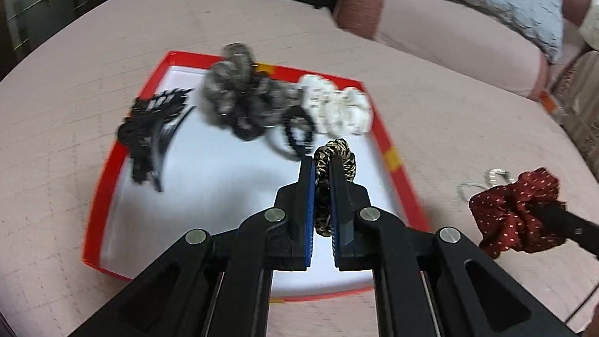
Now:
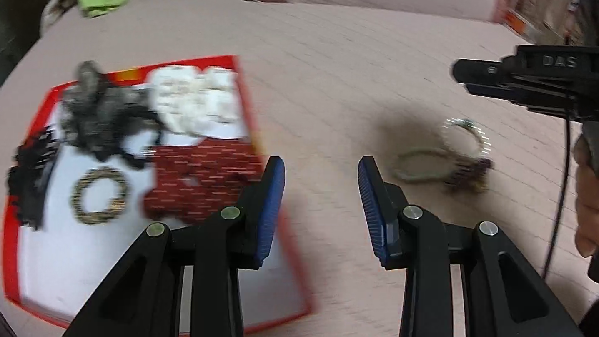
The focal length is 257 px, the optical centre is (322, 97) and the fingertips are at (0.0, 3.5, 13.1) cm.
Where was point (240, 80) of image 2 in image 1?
[373, 104]
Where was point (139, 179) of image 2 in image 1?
[282, 164]
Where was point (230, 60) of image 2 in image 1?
[360, 85]
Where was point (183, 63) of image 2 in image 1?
[323, 76]
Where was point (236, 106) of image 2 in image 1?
[369, 123]
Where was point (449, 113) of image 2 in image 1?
[493, 164]
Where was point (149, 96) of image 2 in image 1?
[303, 96]
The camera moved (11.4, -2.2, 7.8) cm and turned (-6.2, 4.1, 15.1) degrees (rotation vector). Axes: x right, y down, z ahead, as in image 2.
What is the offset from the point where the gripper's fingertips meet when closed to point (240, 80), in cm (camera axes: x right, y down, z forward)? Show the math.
Match in image 1: (373, 104)
Lens distortion: small
With the camera's turn undone = (373, 104) rotated by (6.2, -4.1, -15.1) degrees = (351, 65)
Disparity in x = 351 - 240 = 111 px
Pixels from centre = 351 - 322 = 29 px
Depth = (focal length · move right - pixels from centre · move ahead) / disparity = (257 · 11.4 - 29 · 7.8) / 111 = (2929.8 - 226.2) / 111 = 2703.6 / 111 = 24.4 cm
Right of the camera ≈ -8.1 cm
Down from the camera ≈ -1.7 cm
From the fingertips = (right, down, depth) - fingertips = (-8.1, -1.7, 24.4) - (0.0, 3.5, 13.1) = (-8.1, -5.2, 11.3) cm
If I closed now, would that point be between the fingertips? no
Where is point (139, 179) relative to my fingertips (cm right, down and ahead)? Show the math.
Match in image 1: (282, 164)
Lens distortion: too large to triangulate
Depth ≈ 16.2 cm
Right of the camera ≈ -15.0 cm
Down from the camera ≈ 6.7 cm
From the fingertips = (right, down, depth) - fingertips = (-15.0, 6.7, 16.2) - (0.0, 3.5, 13.1) = (-15.0, 3.2, 3.1) cm
If I closed now, would that point be between the fingertips? no
